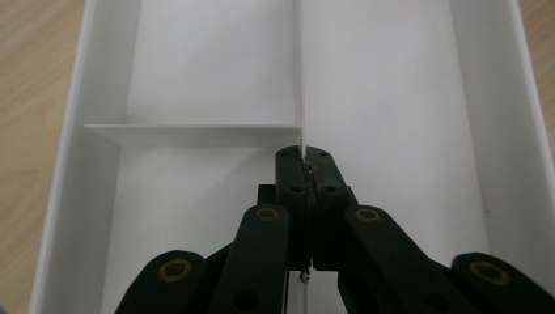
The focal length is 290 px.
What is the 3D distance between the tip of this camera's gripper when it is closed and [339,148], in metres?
0.036

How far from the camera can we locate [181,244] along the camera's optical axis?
13.1 cm

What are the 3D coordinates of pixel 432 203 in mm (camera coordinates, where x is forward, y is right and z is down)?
(137, 75, 22)

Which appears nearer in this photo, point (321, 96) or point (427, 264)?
point (427, 264)

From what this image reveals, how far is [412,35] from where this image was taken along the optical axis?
0.496ft

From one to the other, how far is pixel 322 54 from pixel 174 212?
109mm

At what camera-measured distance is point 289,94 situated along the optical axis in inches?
5.86

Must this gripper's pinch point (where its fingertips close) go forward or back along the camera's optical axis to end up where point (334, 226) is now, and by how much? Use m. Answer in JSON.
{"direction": "back", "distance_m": 0.034}

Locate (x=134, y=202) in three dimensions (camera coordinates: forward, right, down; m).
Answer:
(0.137, -0.069, 0.022)

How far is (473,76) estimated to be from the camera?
145 mm

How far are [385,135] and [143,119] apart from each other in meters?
0.125

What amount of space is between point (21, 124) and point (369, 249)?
177mm

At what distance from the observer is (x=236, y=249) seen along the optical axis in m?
0.060

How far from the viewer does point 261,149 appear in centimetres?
14.0

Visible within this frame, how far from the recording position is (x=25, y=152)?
0.477ft

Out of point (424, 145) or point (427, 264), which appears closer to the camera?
point (427, 264)

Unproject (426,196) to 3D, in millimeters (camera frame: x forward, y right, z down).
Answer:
(137, 72, 19)

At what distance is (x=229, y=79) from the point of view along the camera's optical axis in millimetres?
150

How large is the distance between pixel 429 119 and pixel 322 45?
0.069 meters

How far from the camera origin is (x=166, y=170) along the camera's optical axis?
0.139 metres

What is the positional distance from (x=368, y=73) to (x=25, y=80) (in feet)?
0.583

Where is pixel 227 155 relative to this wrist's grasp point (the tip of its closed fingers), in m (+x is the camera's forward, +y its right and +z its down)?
(0.026, -0.034, -0.009)

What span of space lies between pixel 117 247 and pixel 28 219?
0.183 ft

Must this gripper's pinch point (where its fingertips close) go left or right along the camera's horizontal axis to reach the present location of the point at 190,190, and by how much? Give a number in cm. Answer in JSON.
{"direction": "left", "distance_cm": 5.2}
